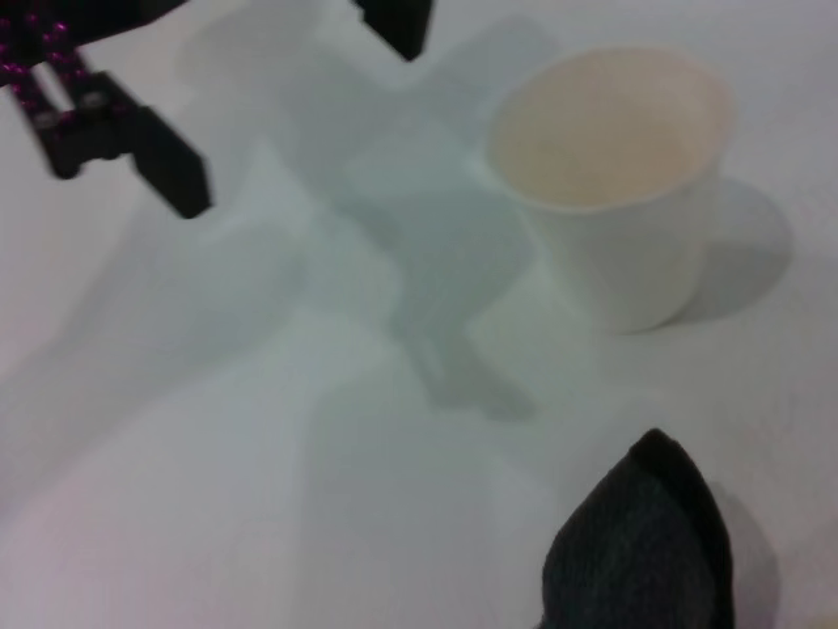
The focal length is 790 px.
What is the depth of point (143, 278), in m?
0.404
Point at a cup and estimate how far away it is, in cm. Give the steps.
Position in the image: (606, 147)
Endpoints: (573, 314), (628, 47)
Span in pixels = √((628 − 573)² + (314 − 47)²) = 273 px
Physical span ≈ 10.0 cm
Depth = focal length × physical span ÷ span in pixels = 790 × 10.0 ÷ 273 = 28.9 cm
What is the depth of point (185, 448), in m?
0.336
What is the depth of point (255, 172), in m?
0.421
